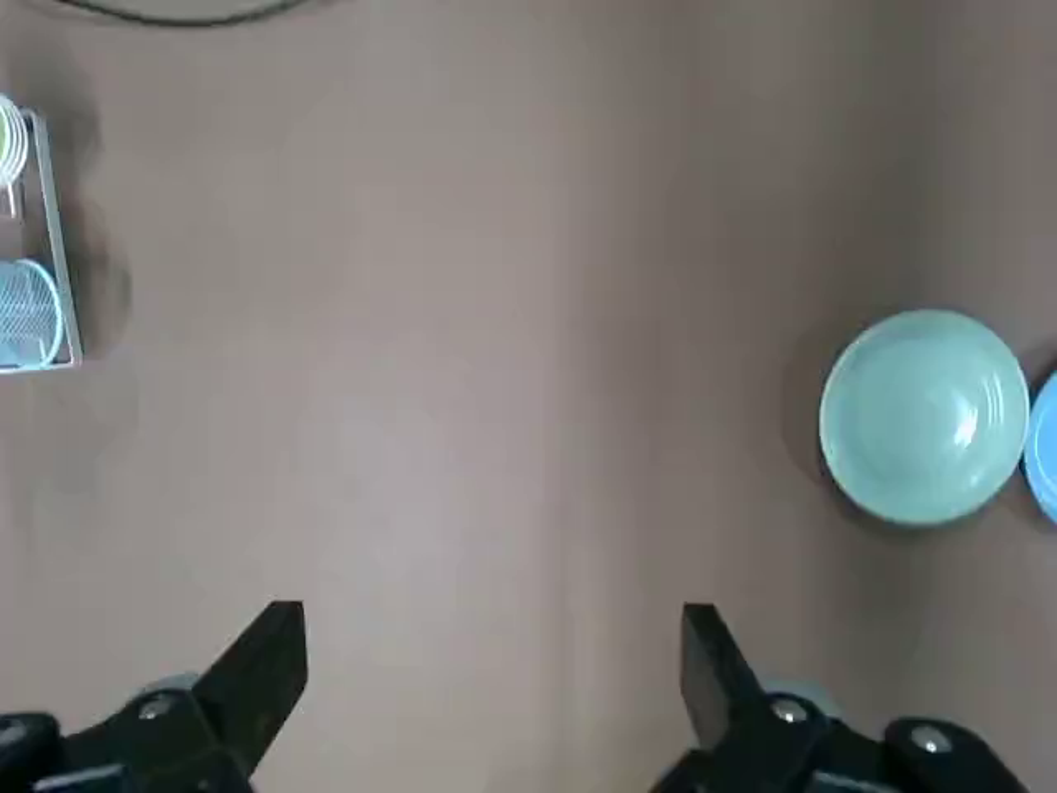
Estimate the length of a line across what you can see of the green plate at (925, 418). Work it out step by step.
Physical span ≈ 19.5 cm
Edge pixels: (924, 309), (924, 526)
Span in pixels = 526 − 309 = 217 px
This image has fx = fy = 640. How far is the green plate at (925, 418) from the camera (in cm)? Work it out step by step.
Distance from the camera = focal length × physical span ÷ span in pixels = 640 × 19.5 ÷ 217 = 57.5 cm
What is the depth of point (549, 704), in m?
0.643
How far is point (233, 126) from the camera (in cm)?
58.4
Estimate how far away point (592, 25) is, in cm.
57.6
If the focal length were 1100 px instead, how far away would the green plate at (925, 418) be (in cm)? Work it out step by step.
Distance from the camera = focal length × physical span ÷ span in pixels = 1100 × 19.5 ÷ 217 = 98.8 cm
